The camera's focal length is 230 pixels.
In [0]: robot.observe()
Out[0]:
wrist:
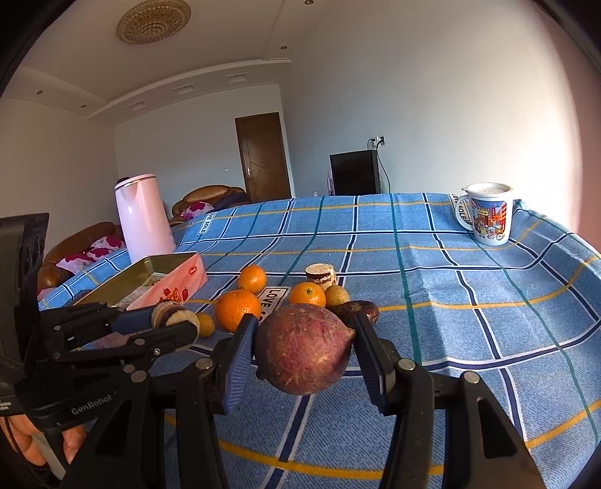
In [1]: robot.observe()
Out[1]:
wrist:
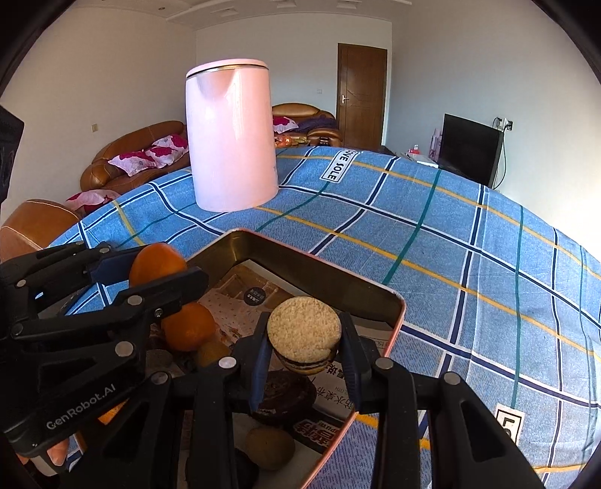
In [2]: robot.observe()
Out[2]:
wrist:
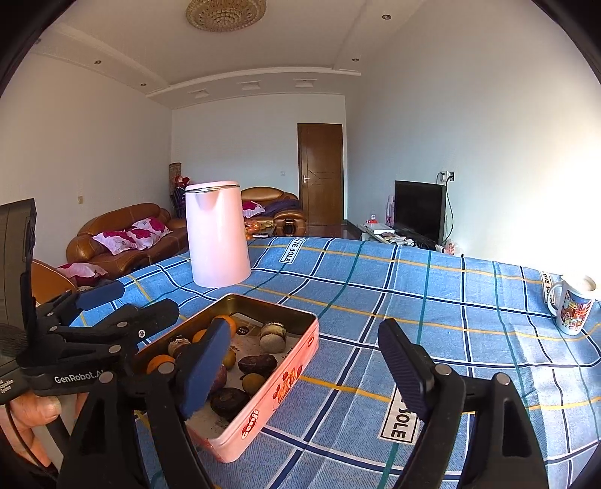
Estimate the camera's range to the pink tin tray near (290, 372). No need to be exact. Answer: about 0.2 m
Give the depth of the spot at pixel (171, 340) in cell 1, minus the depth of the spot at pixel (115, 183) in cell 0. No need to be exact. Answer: -3.1 m
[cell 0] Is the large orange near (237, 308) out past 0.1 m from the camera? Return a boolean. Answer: true
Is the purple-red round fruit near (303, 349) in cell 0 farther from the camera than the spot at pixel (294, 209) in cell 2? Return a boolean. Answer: false
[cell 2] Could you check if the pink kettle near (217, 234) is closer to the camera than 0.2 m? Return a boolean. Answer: false
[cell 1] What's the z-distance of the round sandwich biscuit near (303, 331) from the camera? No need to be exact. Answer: about 0.1 m
